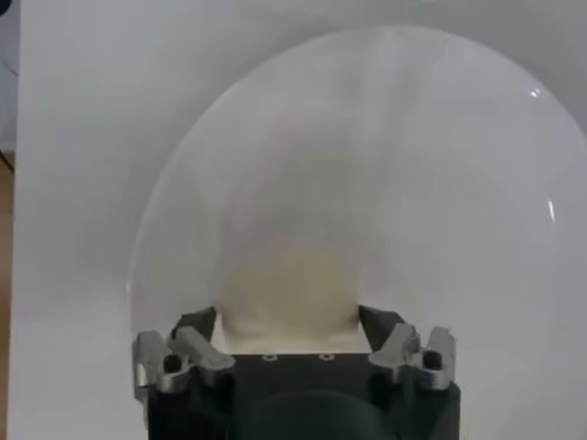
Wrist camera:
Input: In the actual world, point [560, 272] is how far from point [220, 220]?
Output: About 22.9cm
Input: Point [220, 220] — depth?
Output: About 22.2cm
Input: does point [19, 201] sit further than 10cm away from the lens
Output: Yep
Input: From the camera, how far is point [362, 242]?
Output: About 24.8cm
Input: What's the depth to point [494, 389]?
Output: About 27.8cm
